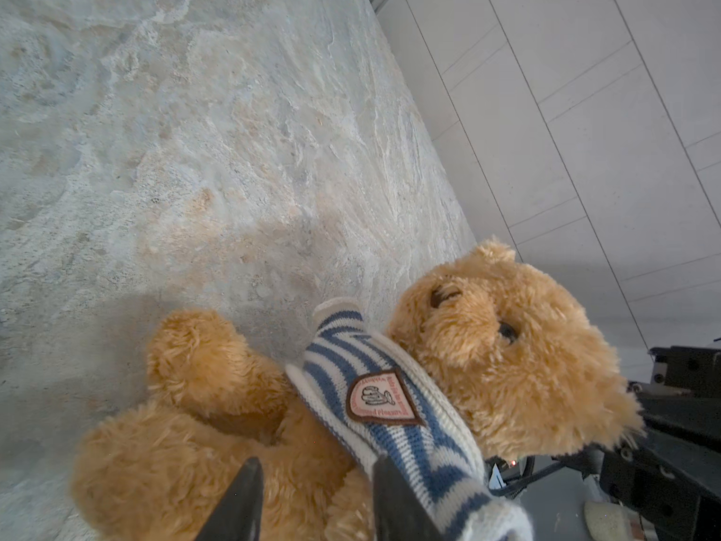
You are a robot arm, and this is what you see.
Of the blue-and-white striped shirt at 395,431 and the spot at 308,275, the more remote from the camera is the spot at 308,275.
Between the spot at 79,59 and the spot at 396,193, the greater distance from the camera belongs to the spot at 396,193.
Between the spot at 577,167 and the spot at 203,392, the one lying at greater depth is the spot at 577,167.
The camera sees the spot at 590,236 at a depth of 660 mm.
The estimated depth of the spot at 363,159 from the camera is 487 mm.
